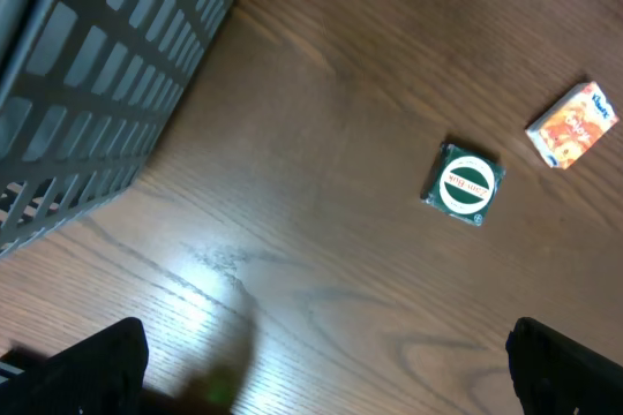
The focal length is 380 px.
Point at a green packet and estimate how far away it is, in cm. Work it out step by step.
Position in the image: (466, 180)
Edge pixels: (449, 215), (475, 154)
Span in pixels = √((475 - 449)² + (215 - 154)²) = 66 px
Physical span ≈ 6.3 cm
Distance from the camera = focal length · physical span / span in pixels = 380 · 6.3 / 66 = 36.3 cm
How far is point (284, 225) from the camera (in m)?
0.379
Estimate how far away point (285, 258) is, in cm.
38.3
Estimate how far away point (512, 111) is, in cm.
38.4
